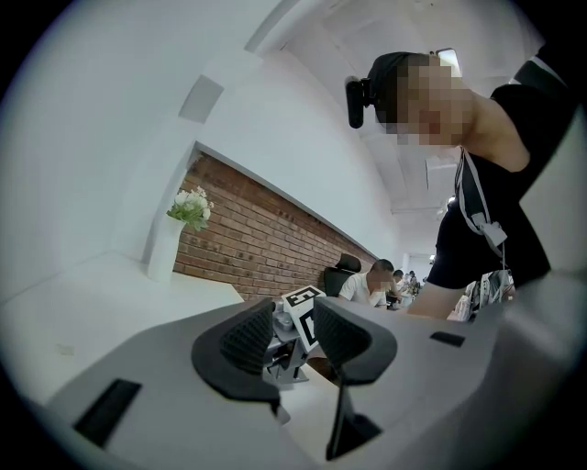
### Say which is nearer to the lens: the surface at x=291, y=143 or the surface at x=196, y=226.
Looks like the surface at x=196, y=226.

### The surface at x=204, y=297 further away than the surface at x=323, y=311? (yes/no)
Yes.

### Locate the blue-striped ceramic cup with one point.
I can't find the blue-striped ceramic cup in this picture.

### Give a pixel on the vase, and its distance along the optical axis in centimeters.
x=170, y=243, 40 cm

